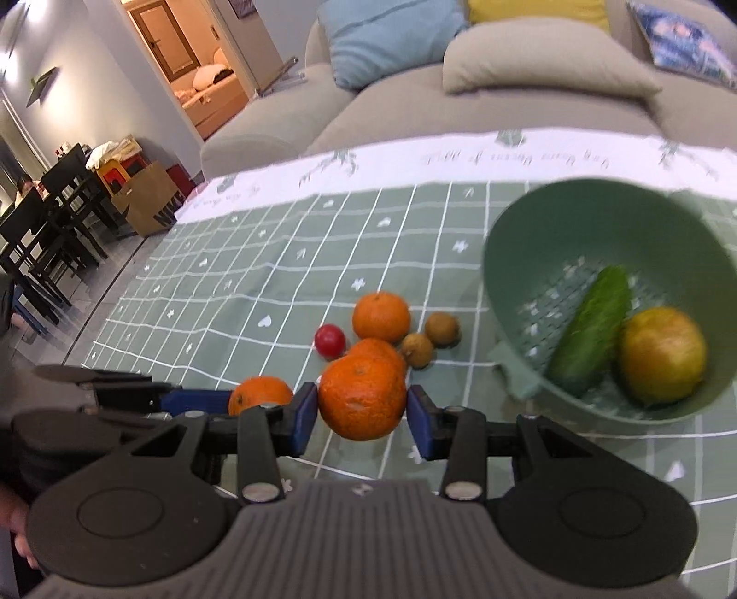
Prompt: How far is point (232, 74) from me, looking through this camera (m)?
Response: 3.02

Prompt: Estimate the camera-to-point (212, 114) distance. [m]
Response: 2.78

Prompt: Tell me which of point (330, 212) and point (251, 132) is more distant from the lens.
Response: point (251, 132)

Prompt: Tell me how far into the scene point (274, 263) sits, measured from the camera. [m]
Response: 0.41

